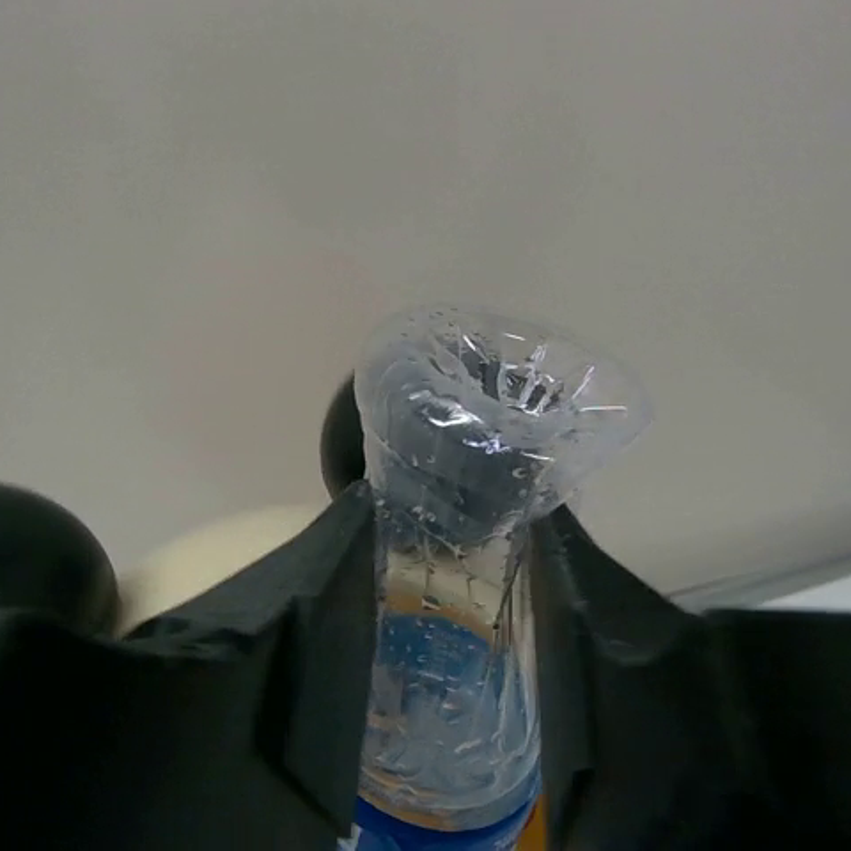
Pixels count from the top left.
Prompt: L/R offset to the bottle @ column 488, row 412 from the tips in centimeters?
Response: 0.7 centimetres right, roughly.

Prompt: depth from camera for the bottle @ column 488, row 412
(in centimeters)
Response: Roughly 13.8 centimetres.

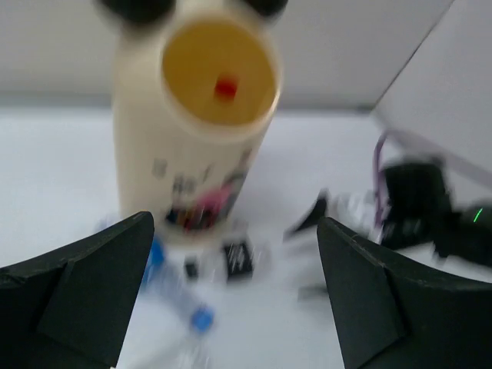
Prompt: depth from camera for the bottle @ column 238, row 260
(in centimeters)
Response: Roughly 45.3 centimetres.

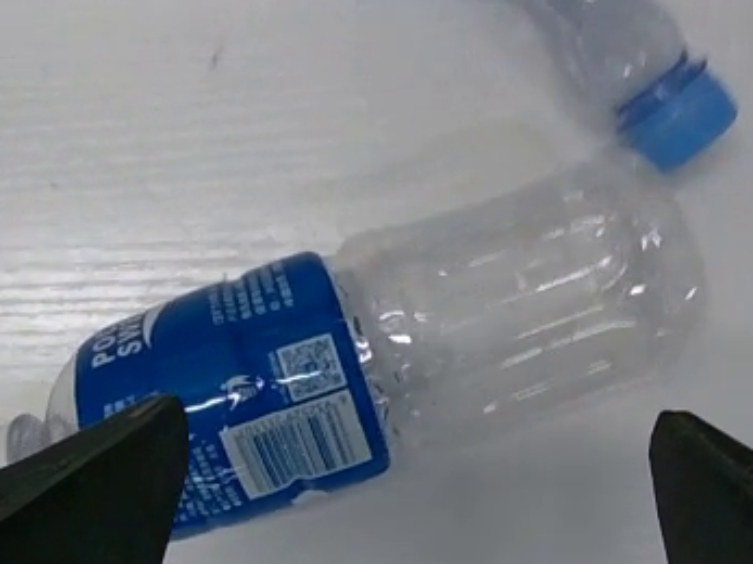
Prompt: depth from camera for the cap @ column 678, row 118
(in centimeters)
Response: Roughly 24.7 centimetres.

